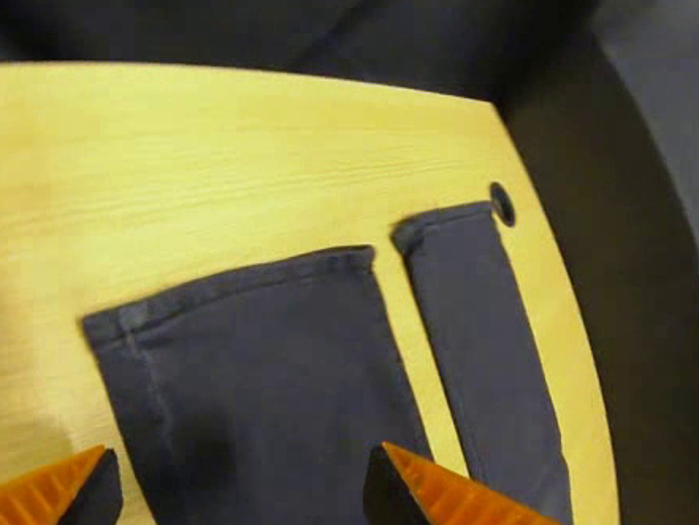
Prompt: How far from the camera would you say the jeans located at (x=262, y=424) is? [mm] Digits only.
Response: 228

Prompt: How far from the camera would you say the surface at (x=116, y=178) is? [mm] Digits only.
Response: 212

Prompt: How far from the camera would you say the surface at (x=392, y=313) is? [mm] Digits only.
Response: 328

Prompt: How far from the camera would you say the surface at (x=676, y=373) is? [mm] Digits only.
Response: 528

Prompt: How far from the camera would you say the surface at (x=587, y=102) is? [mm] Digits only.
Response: 528

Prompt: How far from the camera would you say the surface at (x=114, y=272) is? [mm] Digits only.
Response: 199

